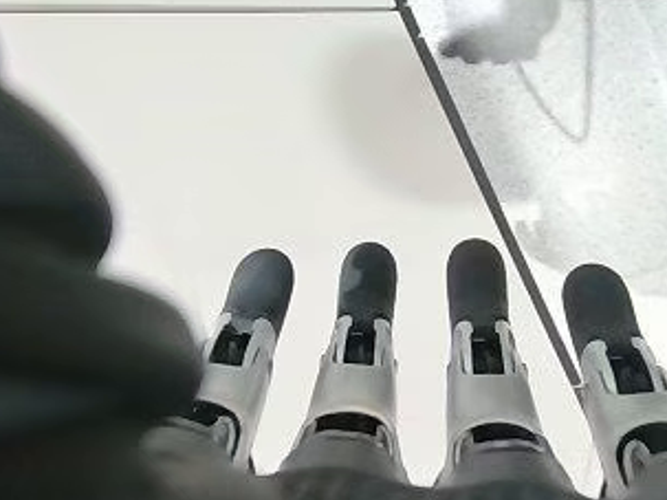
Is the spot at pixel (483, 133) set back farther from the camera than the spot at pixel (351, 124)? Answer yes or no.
Yes

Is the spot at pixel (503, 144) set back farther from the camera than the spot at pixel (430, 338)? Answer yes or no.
Yes

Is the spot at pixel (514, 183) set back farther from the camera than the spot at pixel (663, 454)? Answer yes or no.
Yes

